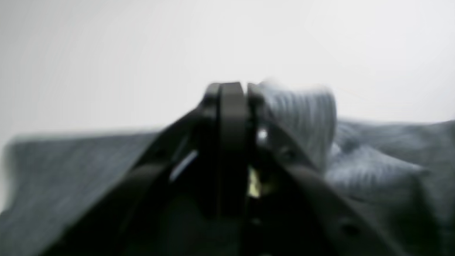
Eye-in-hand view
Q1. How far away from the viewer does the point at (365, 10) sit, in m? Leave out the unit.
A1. 0.269

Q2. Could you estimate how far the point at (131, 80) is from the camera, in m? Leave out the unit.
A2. 0.271

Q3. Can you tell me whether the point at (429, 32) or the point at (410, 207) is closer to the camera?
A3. point at (410, 207)

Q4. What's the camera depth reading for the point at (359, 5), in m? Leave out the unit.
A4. 0.271

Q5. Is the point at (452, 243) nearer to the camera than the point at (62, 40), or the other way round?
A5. point at (452, 243)

